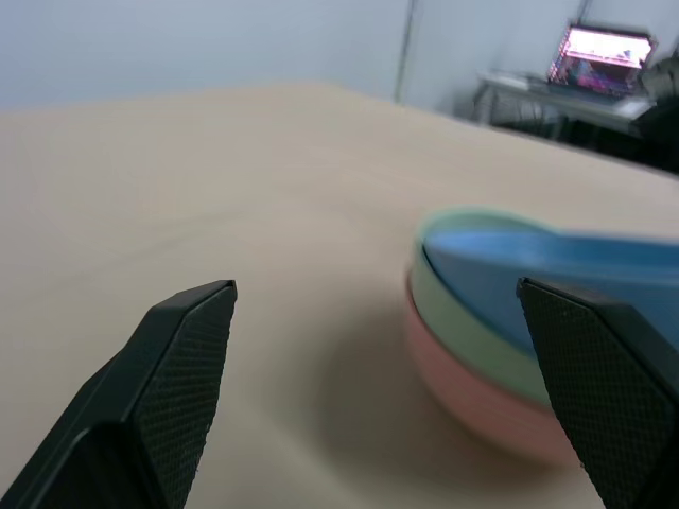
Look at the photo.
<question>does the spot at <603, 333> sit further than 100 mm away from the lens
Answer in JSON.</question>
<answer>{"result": false}</answer>
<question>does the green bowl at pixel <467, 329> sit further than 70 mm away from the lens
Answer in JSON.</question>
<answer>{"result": true}</answer>
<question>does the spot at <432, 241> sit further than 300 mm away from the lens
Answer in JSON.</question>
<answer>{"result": false}</answer>
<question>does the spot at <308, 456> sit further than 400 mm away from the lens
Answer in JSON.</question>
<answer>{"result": false}</answer>
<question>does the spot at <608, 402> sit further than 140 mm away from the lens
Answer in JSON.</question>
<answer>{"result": false}</answer>
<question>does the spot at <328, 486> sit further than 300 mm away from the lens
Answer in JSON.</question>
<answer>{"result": false}</answer>
